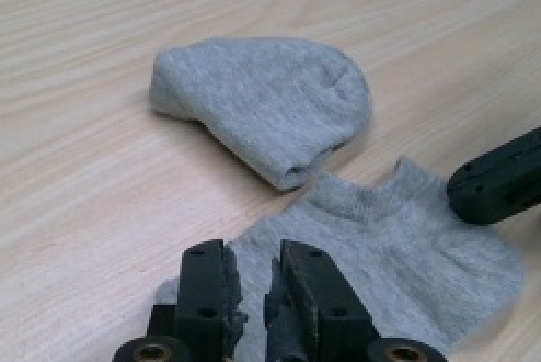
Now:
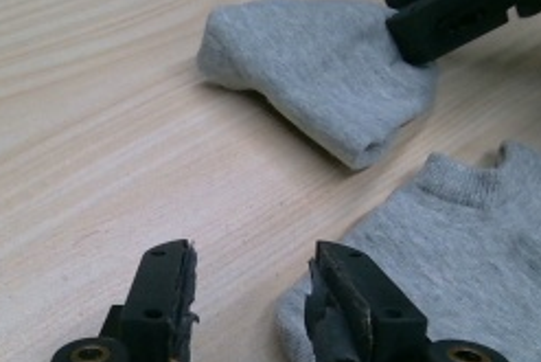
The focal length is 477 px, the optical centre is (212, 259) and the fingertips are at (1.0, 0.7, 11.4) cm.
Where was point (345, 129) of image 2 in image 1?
[270, 154]
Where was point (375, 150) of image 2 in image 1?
[305, 172]
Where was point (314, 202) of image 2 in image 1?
[250, 219]
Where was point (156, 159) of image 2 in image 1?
[110, 180]
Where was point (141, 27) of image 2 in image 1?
[103, 61]
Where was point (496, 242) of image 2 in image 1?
[371, 252]
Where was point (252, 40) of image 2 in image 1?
[194, 78]
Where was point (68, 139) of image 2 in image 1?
[32, 161]
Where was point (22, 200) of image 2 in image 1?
out of view
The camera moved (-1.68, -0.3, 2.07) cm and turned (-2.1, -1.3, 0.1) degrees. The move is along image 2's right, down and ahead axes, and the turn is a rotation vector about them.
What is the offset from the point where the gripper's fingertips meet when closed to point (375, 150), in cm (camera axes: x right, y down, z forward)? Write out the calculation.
Match in image 1: (305, 172)
Lens distortion: small
Corrected for the turn = (305, 172) rotated by (2.1, 1.3, -0.1) degrees = (317, 153)
Disparity in x = 317 - 375 = -58 px
Pixels from centre = 317 - 212 = 105 px
Depth = (focal length * move right - pixels from centre * move ahead) / disparity = (477 * (-1.68) - 105 * 2.07) / (-58) = (-801.36 - 217.35) / (-58) = -1018.71 / (-58) = 17.6 cm
Right of the camera = (x - centre x) * depth / focal length = (375 - 212) * 17.6 / 477 = 6.0 cm
Down from the camera = (y - centre y) * depth / focal length = (150 - 259) * 17.6 / 477 = -4.0 cm
Offset = (right, down, depth) - fingertips = (6.0, -4.0, 17.6) - (1.0, 0.7, 11.4) = (5.0, -4.7, 6.2) cm
Would the fingertips close on that exact spot? no
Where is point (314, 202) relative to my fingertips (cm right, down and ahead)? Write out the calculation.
Match in image 1: (250, 219)
Lens distortion: small
Corrected for the turn = (250, 219) rotated by (2.1, 1.3, -0.1) degrees = (261, 201)
Disparity in x = 261 - 314 = -53 px
Pixels from centre = 261 - 212 = 49 px
Depth = (focal length * move right - pixels from centre * move ahead) / disparity = (477 * (-1.68) - 49 * 2.07) / (-53) = (-801.36 - 101.43) / (-53) = -902.79 / (-53) = 17.0 cm
Right of the camera = (x - centre x) * depth / focal length = (314 - 212) * 17.0 / 477 = 3.6 cm
Down from the camera = (y - centre y) * depth / focal length = (202 - 259) * 17.0 / 477 = -2.0 cm
Offset = (right, down, depth) - fingertips = (3.6, -2.0, 17.0) - (1.0, 0.7, 11.4) = (2.6, -2.7, 5.6) cm
Would the fingertips close on that exact spot? no
